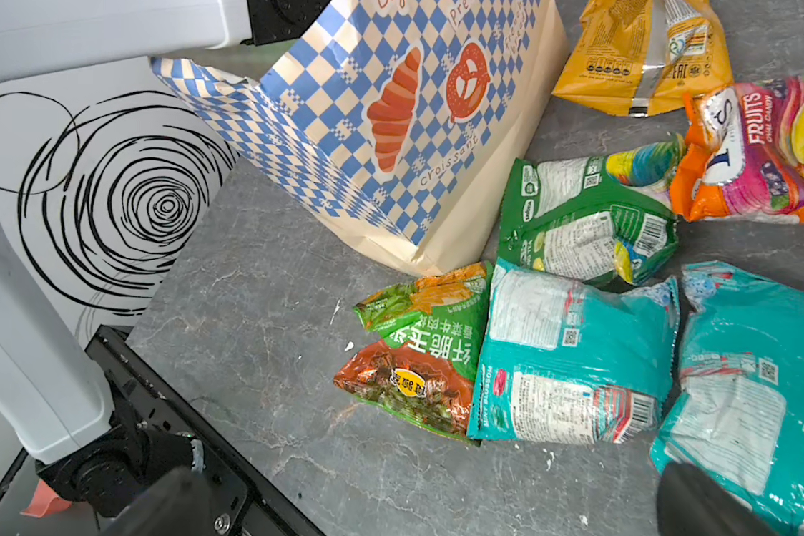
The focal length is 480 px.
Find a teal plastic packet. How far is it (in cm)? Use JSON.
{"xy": [573, 376], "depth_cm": 31.0}
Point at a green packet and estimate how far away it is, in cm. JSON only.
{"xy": [587, 222], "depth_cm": 36.6}
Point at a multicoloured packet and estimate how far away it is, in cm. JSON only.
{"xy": [797, 150], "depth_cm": 34.4}
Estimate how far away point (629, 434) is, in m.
0.289
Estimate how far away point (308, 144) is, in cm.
27.3
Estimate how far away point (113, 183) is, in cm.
68.1
